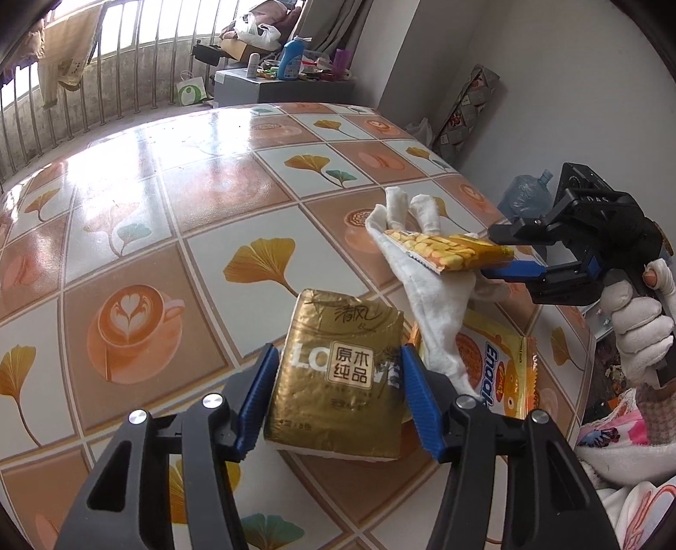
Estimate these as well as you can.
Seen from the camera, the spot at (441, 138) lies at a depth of 54.4 in.
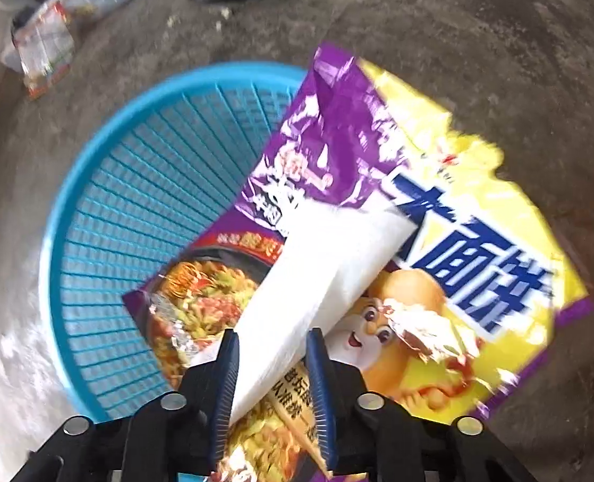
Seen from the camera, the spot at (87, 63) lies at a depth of 21.3 in.
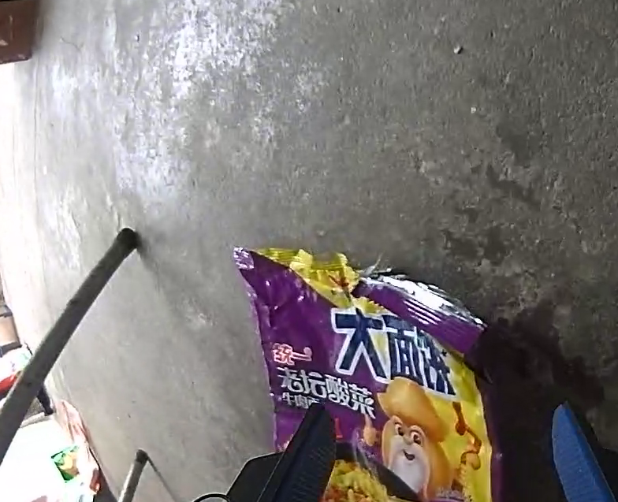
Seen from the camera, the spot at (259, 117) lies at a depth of 10.6 in.
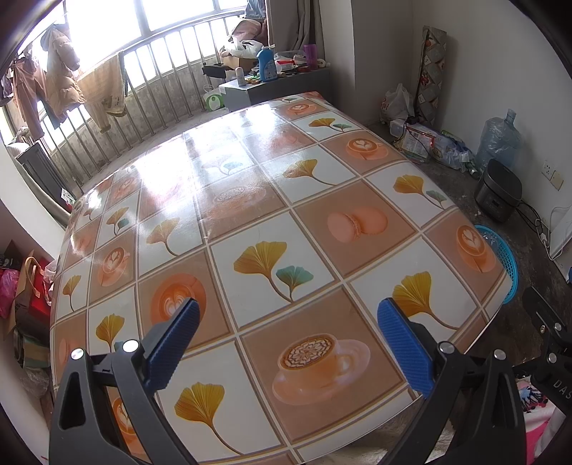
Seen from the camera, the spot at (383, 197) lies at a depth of 8.9 in.
